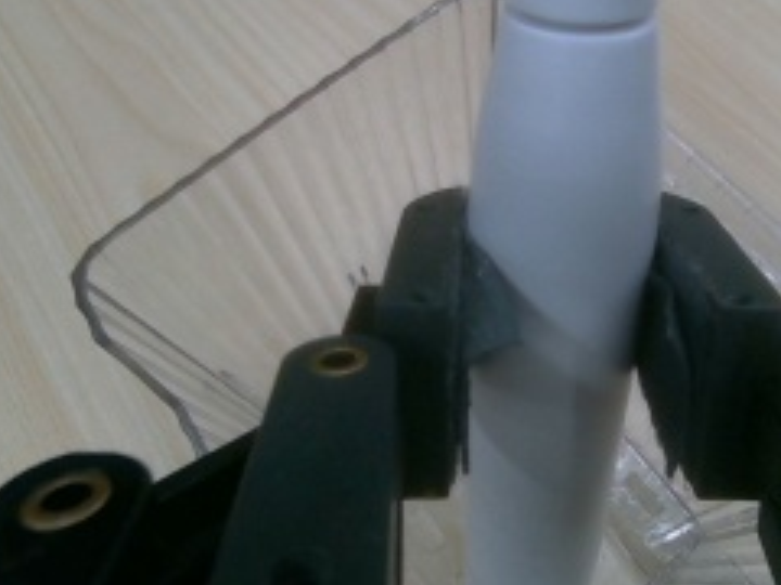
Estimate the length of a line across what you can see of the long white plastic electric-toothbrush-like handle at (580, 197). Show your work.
Physical span ~ 2.4 cm
Edges: (470, 196), (658, 199)
Apparent span = sqrt((658 - 470)**2 + (199 - 196)**2) = 188 px
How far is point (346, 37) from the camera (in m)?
0.282
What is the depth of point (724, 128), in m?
0.259
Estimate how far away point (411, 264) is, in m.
0.083
